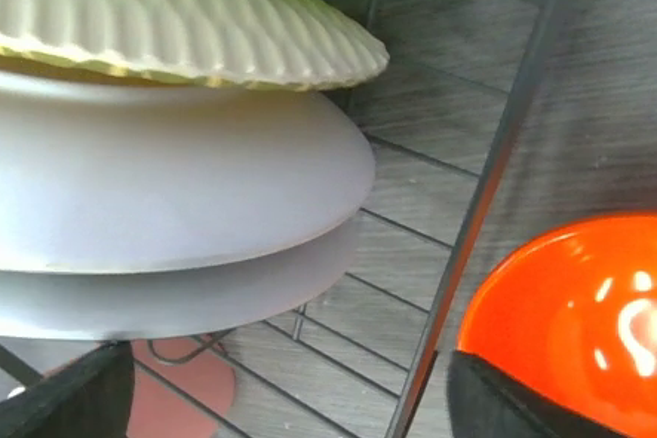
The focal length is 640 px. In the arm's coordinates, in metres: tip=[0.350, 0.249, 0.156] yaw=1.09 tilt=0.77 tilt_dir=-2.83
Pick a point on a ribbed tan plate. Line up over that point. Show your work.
Ribbed tan plate: pixel (67, 5)
Spot straight below the gripper: (488, 227)
Error right in the image ~ -0.044 m
Error up in the image ~ 0.078 m
Image right, in the arm's axes = (cos(yaw), sin(yaw)) = (cos(1.09), sin(1.09)) = (0.462, 0.887)
Image up, in the arm's axes = (-sin(yaw), cos(yaw)) = (-0.887, 0.462)
Move = error right * image right + error up * image up = -0.044 * (0.462, 0.887) + 0.078 * (-0.887, 0.462) = (-0.090, -0.003) m
Goal = tip + move = (0.350, 0.249) + (-0.090, -0.003) = (0.260, 0.246) m
Length of the move = sqrt((-0.090)**2 + (-0.003)**2) = 0.090 m
Lined up before moving (within 0.02 m)? 0.090 >= 0.02, so no
